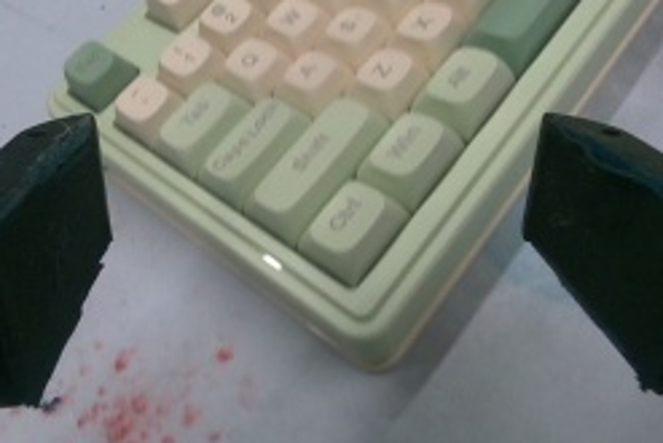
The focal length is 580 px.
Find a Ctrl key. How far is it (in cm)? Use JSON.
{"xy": [352, 232], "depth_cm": 13.3}
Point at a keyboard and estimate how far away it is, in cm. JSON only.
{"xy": [403, 6], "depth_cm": 16.8}
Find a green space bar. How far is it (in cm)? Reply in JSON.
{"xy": [519, 22], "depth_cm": 15.0}
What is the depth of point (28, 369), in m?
0.077
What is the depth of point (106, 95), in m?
0.184
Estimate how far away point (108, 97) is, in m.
0.185
